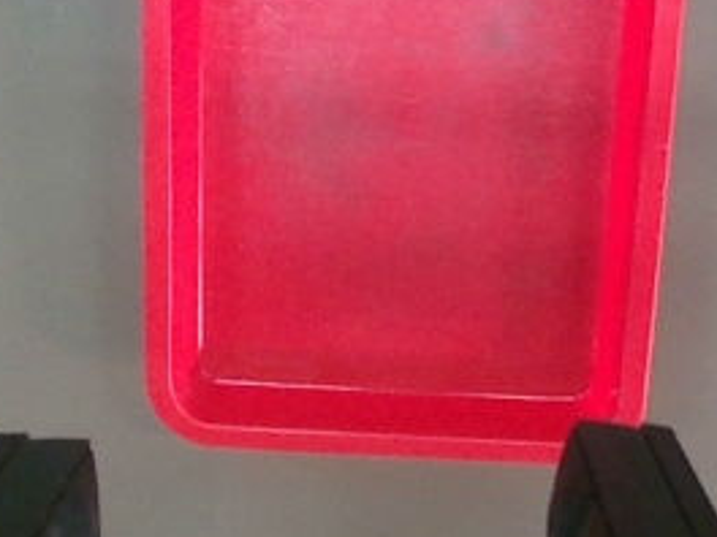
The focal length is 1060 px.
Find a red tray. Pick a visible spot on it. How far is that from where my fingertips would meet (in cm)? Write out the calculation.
Where the fingertips would meet: pixel (331, 500), depth ≈ 16.4 cm
Red tray: pixel (414, 17), depth ≈ 54.6 cm
Ahead = object depth - fingertip depth = 54.6 - 16.4 = 38.2 cm
Right of the fingertips ≈ 1.8 cm
Down from the fingertips ≈ -11.2 cm
Distance = sqrt(ahead^2 + right^2 + down^2) = sqrt(38.2^2 + 1.8^2 + (-11.2)^2) = 39.8 cm
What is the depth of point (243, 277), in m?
0.576
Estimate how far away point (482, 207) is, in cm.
56.5
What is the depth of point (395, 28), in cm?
54.7
